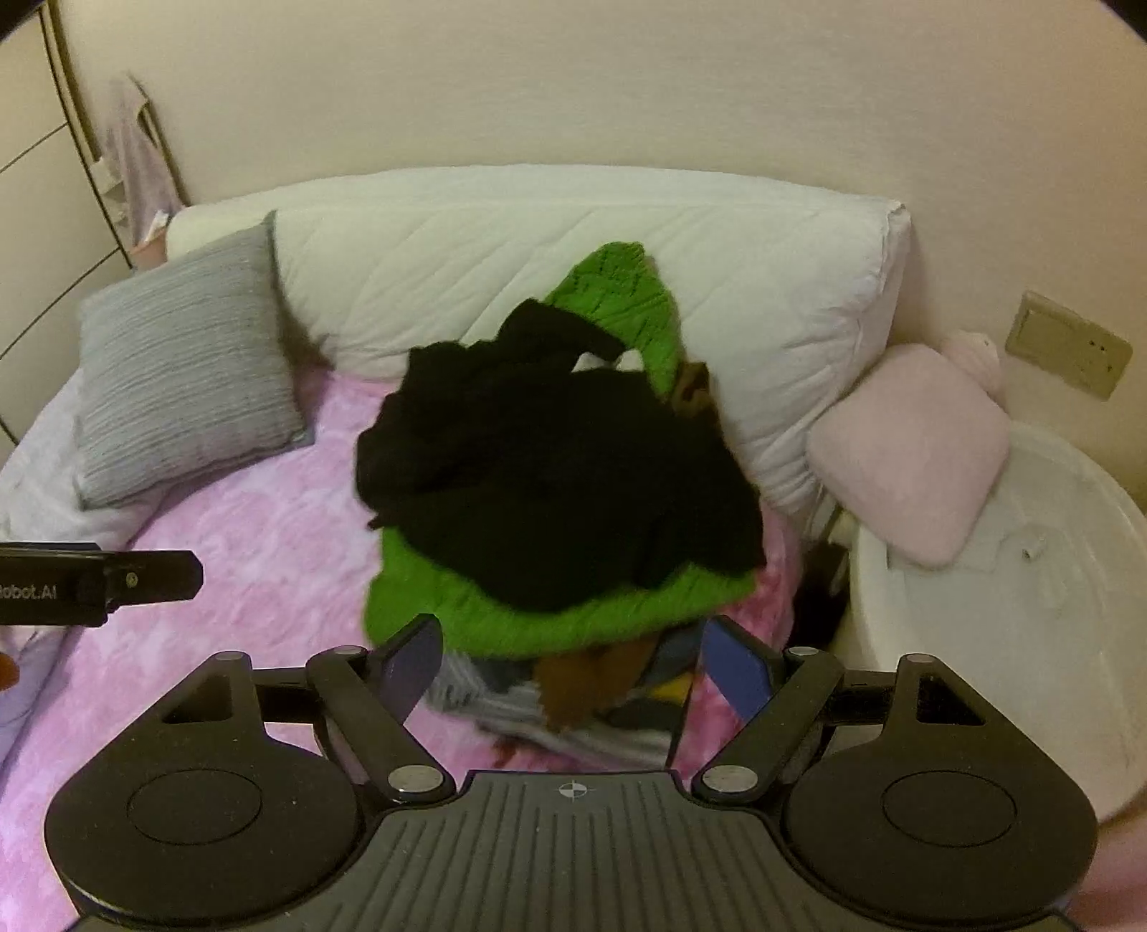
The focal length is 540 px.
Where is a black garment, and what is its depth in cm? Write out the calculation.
Location: (539, 480)
Endpoints: (500, 600), (637, 373)
Size in the image = √((637 - 500)² + (600 - 373)²) = 265 px
True size ≈ 18.9 cm
Distance from the camera = focal length · true size / size in the image = 540 · 18.9 / 265 = 38.5 cm
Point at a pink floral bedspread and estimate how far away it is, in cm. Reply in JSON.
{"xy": [284, 545], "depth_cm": 58.0}
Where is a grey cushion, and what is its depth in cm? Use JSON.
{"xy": [188, 386], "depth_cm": 59.4}
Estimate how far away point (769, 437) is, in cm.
44.7
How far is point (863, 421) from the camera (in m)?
0.414
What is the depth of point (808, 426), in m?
0.437
